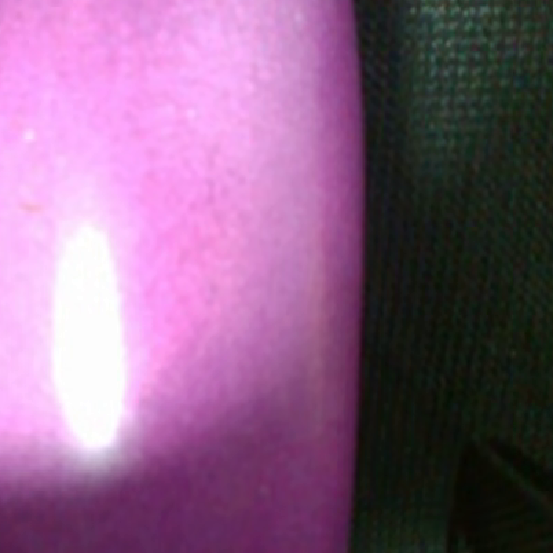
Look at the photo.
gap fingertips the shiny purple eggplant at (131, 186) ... 63 mm.
